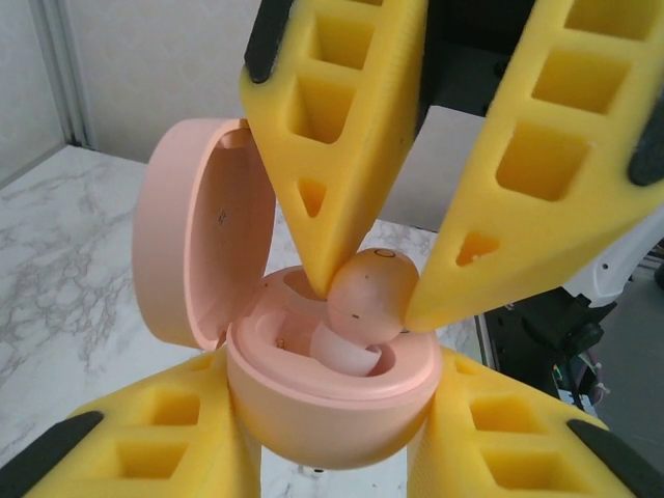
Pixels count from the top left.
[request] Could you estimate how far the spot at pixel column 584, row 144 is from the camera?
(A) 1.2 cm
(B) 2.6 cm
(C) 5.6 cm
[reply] C
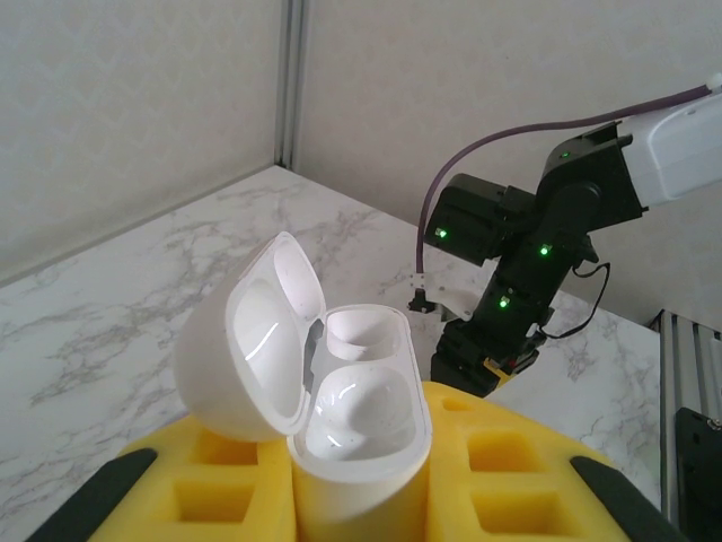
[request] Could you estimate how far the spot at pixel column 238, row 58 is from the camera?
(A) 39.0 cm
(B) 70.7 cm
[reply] B
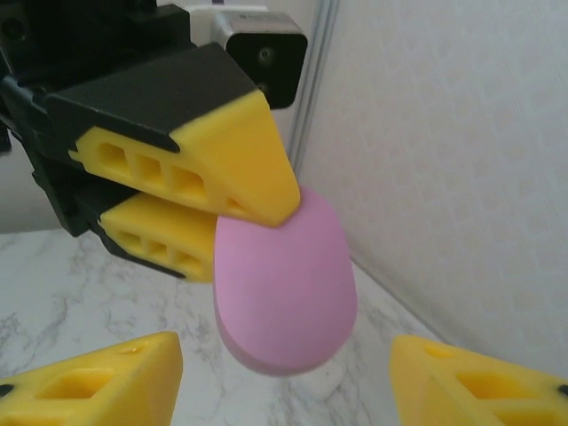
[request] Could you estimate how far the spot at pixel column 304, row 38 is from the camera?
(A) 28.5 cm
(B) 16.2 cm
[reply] B
